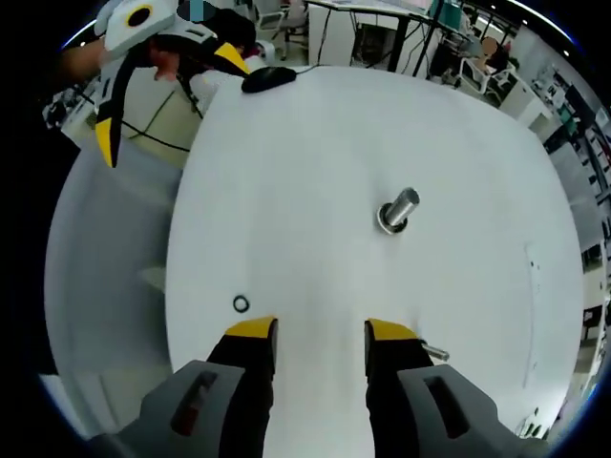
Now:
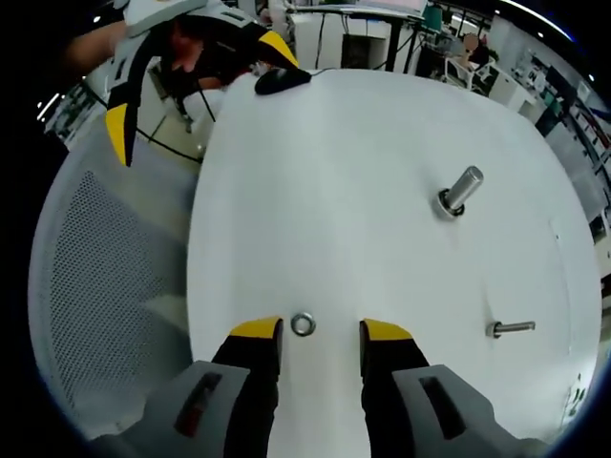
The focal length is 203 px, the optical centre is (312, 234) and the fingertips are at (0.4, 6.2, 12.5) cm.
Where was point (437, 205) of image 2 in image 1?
[377, 220]
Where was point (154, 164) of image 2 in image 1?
[140, 162]
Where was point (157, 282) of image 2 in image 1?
[140, 256]
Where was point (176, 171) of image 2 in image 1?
[163, 167]
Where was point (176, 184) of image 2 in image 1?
[162, 179]
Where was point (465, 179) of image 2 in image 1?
[400, 201]
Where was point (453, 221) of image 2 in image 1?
[394, 237]
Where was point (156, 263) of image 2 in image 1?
[141, 241]
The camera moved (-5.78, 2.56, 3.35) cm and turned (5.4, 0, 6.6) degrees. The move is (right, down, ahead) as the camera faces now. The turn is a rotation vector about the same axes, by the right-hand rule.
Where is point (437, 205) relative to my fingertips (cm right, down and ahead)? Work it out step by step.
In image 1: (377, 220)
Lens distortion: too large to triangulate
Depth ≈ 17.8 cm
Right of the camera ≈ 12.7 cm
Down from the camera ≈ -2.9 cm
From the fingertips = (right, down, depth) − fingertips = (12.7, -2.9, 17.8) − (0.4, 6.2, 12.5) = (12.3, -9.1, 5.3) cm
Between the fingers? no
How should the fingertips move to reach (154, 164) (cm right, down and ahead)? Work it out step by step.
In image 1: (140, 162)
Lens distortion: significant, but it mostly cancels in the depth
Without the rotation = (140, 162) rotated by (-5.4, 0, -6.6) degrees = (138, 202)
Shift in y = 202 − 164 = 38 px
Pixels from centre = 202 − 234 = -32 px
Depth = (focal length × move down − pixels from centre × move ahead) ÷ shift = (203 × 2.56 − (-32) × 3.35) ÷ 38 = (519.68 − (-107.2)) ÷ 38 = 626.88 ÷ 38 = 16.5 cm
Right of the camera ≈ -17.7 cm
Down from the camera ≈ -7.8 cm
From the fingertips = (right, down, depth) − fingertips = (-17.7, -7.8, 16.5) − (0.4, 6.2, 12.5) = (-18.1, -14.0, 4.0) cm
Between the fingers? no
